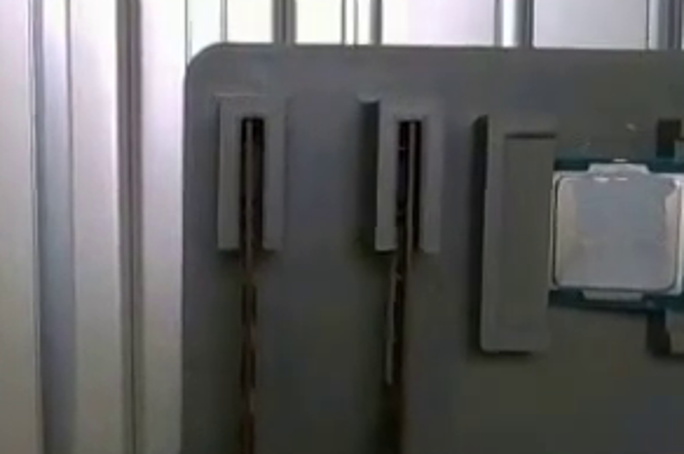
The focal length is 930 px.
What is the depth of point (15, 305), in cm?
24.1
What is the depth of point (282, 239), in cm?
23.1
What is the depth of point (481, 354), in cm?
23.5
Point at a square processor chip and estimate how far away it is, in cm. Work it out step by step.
Pixel: (624, 214)
Edges: (624, 160), (624, 307)
Apparent size = 307 − 160 = 147 px
Real size ≈ 3.6 cm
Depth = focal length × real size / apparent size = 930 × 3.6 / 147 = 22.8 cm
